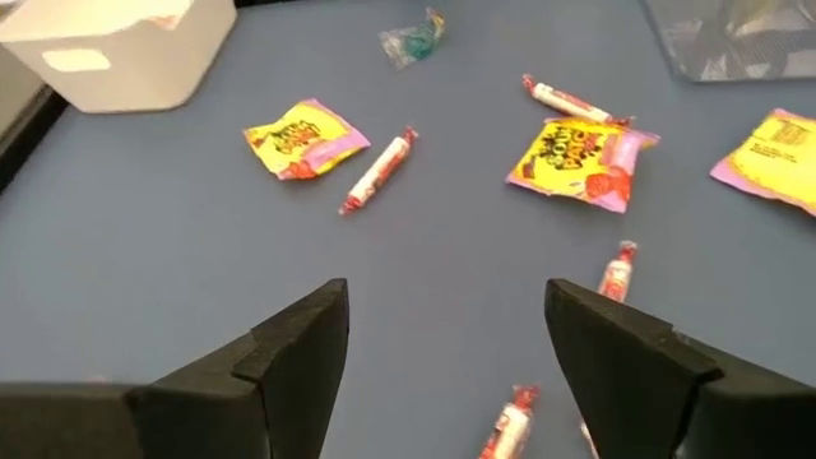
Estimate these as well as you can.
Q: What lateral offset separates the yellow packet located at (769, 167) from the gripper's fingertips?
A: Looks like 8.3 inches to the right.
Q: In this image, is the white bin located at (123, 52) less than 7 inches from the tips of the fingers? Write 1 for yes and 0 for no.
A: 0
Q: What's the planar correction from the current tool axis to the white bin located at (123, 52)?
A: Move 9.8 inches to the left and 3.2 inches up.
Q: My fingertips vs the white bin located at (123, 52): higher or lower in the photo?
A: The fingertips are lower in the photo.
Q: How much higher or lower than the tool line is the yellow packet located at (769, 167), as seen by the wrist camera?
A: Should be 0.3 inches up.
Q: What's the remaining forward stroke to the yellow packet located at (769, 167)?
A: 6.1 inches from the fingertips.
